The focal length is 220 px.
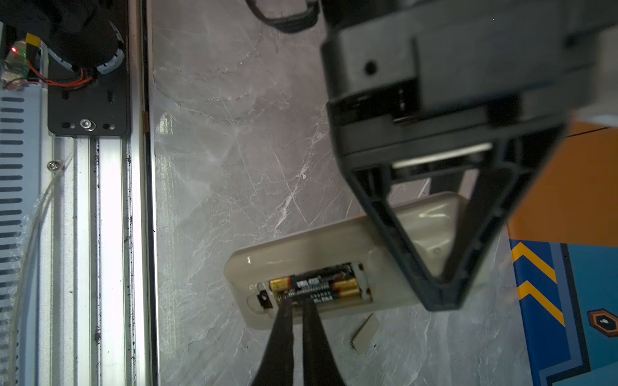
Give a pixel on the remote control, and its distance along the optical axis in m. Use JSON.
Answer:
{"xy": [321, 246], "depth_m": 0.108}

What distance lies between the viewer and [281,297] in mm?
117

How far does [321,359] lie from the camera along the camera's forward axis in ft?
0.206

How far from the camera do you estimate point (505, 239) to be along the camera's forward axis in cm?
50.4

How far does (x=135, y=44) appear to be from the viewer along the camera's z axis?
278 millimetres

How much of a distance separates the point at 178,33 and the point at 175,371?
40.0 cm

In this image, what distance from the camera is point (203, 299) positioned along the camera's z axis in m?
0.270

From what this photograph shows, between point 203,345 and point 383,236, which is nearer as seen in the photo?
point 383,236

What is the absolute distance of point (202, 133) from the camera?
0.959 ft

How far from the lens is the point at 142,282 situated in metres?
0.252

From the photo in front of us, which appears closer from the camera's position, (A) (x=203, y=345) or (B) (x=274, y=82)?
(A) (x=203, y=345)

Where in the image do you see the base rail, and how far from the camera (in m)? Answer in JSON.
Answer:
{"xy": [110, 234], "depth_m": 0.247}

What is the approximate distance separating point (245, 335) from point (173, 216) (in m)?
0.170

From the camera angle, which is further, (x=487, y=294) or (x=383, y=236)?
(x=487, y=294)

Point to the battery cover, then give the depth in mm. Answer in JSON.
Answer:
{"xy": [366, 333], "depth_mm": 342}

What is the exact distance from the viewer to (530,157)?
6.7 centimetres

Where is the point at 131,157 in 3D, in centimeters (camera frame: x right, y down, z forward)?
(-20.6, -3.3, 26.3)

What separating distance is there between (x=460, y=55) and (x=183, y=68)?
1.111 feet

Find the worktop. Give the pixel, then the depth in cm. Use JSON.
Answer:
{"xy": [234, 134], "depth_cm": 30.7}

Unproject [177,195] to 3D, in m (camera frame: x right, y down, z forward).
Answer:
(-0.156, 0.010, 0.274)

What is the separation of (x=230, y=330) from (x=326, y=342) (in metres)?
0.260
